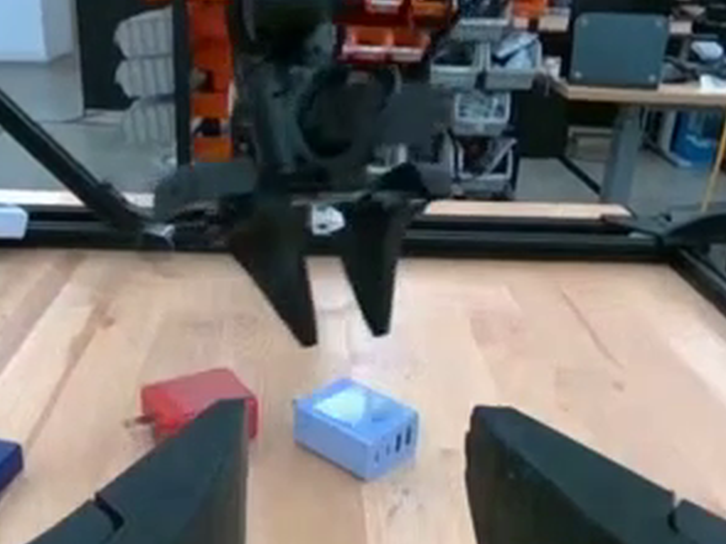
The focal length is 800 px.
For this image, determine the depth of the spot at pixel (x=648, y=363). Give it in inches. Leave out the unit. 22.8
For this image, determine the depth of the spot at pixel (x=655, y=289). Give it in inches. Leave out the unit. 27.9
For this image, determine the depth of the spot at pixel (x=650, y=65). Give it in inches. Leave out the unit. 87.5
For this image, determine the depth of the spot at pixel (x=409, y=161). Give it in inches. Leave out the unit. 18.8
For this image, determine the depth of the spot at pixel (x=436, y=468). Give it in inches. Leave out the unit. 17.5
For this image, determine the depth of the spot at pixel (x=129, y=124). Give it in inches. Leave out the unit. 108.8
